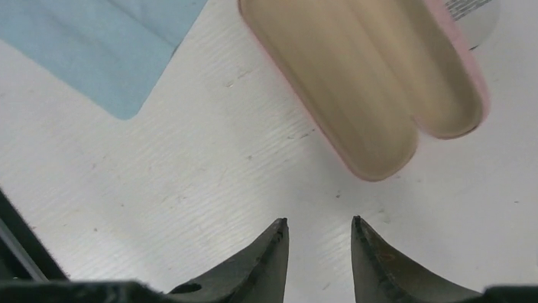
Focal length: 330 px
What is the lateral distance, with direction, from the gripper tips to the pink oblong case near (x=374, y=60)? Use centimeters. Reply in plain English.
For the pink oblong case: 4.2 centimetres to the right.
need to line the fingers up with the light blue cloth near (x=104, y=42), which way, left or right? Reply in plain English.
Left for the light blue cloth.
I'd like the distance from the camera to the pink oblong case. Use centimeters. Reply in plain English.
24.1 centimetres or so.
